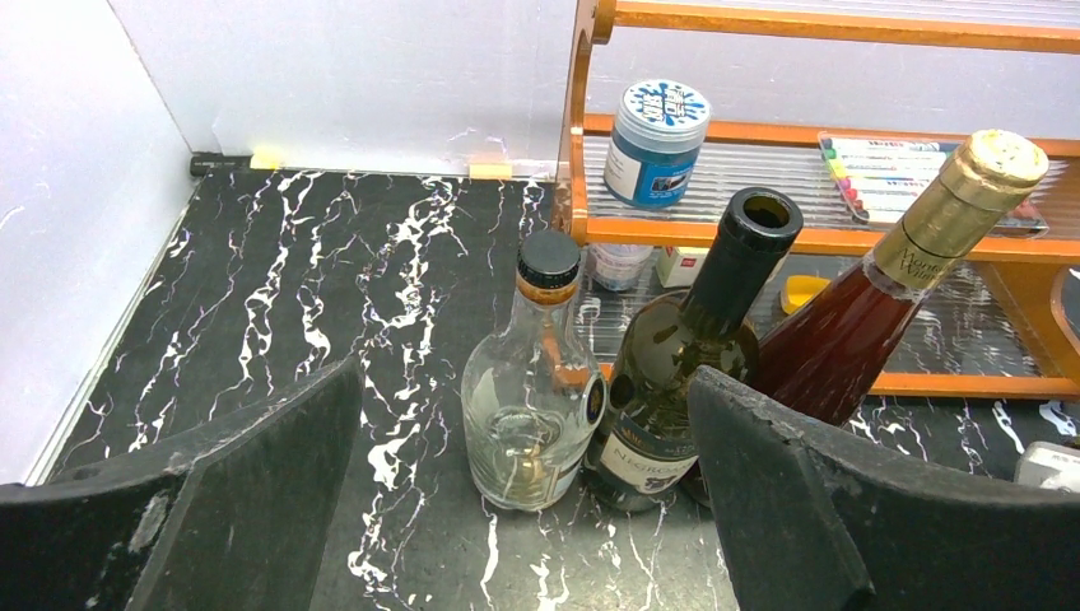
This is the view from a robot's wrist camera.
Q: If you cut out the blue-lidded jar and the dark wine bottle located at (827, 349) and pasted them in a row reversing their left-to-right order, which would be leftmost, the dark wine bottle located at (827, 349) or the blue-lidded jar?
A: the dark wine bottle
Q: If the blue-lidded jar were packed so it is in the same image column as the dark wine bottle located at (827, 349), would that mean pushing it left?
A: no
